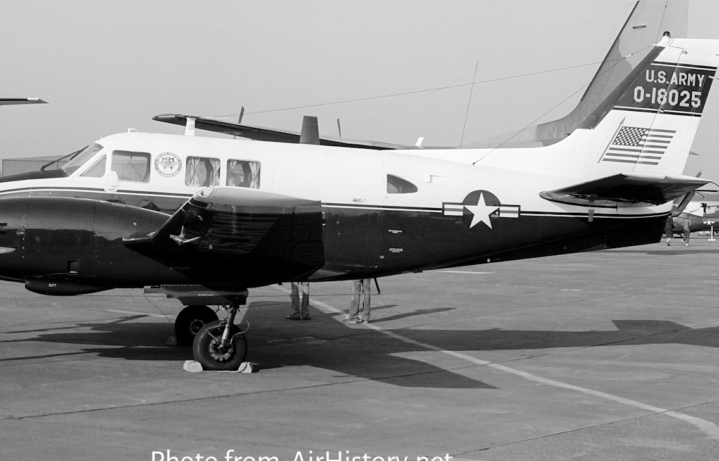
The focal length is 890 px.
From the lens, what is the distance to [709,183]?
15379 mm

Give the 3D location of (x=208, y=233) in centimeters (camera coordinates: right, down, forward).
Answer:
(-197, 4, 1148)

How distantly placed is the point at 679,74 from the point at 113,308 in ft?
38.6

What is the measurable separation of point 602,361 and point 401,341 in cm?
342

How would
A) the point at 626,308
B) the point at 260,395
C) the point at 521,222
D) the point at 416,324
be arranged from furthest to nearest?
the point at 626,308 > the point at 416,324 > the point at 521,222 > the point at 260,395

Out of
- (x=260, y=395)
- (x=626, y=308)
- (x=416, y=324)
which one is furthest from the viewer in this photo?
(x=626, y=308)

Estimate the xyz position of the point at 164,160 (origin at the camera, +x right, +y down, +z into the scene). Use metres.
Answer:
(-2.81, -1.01, 12.61)

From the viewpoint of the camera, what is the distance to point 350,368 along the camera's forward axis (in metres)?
12.7

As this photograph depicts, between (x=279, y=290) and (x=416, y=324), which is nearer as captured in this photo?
(x=416, y=324)

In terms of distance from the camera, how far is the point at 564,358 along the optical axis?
14.1 meters

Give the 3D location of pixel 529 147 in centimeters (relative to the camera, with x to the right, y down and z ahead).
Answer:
(285, -140, 1508)

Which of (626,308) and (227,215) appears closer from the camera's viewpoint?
(227,215)

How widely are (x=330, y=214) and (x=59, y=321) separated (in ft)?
20.4

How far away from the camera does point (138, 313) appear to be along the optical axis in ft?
58.3

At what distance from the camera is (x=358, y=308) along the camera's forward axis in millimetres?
18180

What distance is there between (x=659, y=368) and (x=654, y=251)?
122 ft

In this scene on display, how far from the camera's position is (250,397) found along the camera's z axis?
34.0 feet

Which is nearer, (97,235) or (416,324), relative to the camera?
(97,235)

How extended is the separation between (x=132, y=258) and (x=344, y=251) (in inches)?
125

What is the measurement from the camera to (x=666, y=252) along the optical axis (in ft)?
153

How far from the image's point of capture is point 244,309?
19.2 m

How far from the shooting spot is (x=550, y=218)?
14218 mm

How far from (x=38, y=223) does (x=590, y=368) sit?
808 cm
